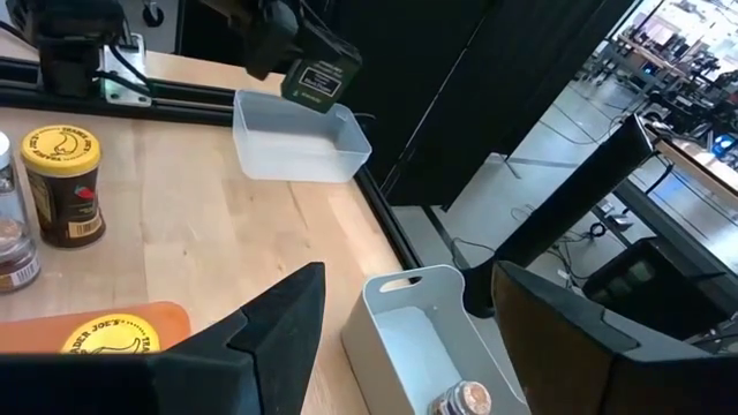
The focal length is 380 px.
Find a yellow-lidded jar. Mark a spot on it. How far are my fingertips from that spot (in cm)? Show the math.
Where the fingertips would meet: pixel (408, 273), depth ~ 10.9 cm
Yellow-lidded jar: pixel (60, 149), depth ~ 28.8 cm
Ahead = object depth - fingertip depth = 28.8 - 10.9 = 17.9 cm
Right of the fingertips ~ -25.3 cm
Down from the fingertips ~ -6.5 cm
Distance = sqrt(ahead**2 + right**2 + down**2) = sqrt(17.9**2 + (-25.3)**2 + (-6.5)**2) = 31.7 cm
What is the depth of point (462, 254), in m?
2.000
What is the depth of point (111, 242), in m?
0.365
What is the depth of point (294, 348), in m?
0.077
